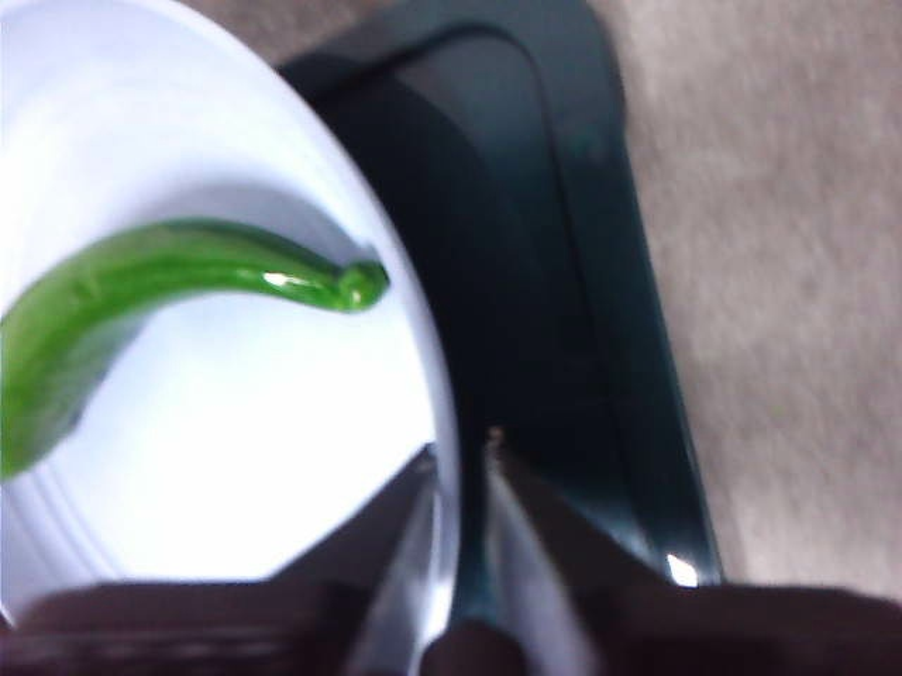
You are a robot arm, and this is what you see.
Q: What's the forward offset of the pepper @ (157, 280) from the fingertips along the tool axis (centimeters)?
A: Along where the gripper points, the separation between its tips and the pepper @ (157, 280) is 3.6 cm.
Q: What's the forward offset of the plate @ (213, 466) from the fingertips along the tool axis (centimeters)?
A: Along where the gripper points, the separation between its tips and the plate @ (213, 466) is 5.1 cm.
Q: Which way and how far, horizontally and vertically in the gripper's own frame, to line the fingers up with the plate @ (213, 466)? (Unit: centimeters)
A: To center the plate @ (213, 466) on the tool axis, the gripper moves 7.2 cm left and 2.8 cm down.
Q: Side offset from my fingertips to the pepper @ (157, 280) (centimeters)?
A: The left-right offset of the pepper @ (157, 280) with respect to the end effector is 7.0 cm left.
